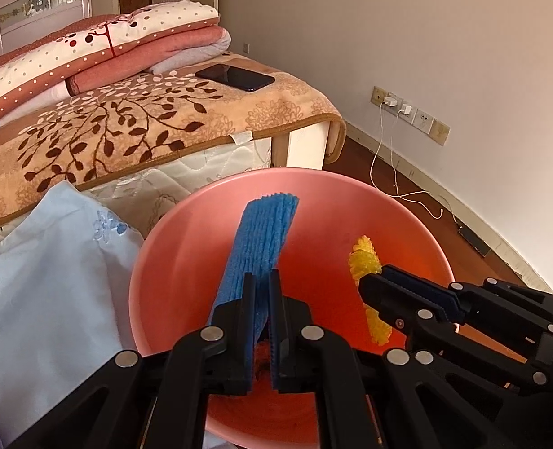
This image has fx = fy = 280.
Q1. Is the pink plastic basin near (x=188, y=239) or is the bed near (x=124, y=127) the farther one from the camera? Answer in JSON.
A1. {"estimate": "bed"}

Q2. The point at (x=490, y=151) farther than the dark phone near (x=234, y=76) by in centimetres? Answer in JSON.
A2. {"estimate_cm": 33.7}

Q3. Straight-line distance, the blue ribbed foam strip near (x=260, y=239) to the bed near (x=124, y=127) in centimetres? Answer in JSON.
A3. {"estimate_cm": 32.2}

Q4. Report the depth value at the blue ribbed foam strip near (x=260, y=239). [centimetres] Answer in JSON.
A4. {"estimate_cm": 13.6}

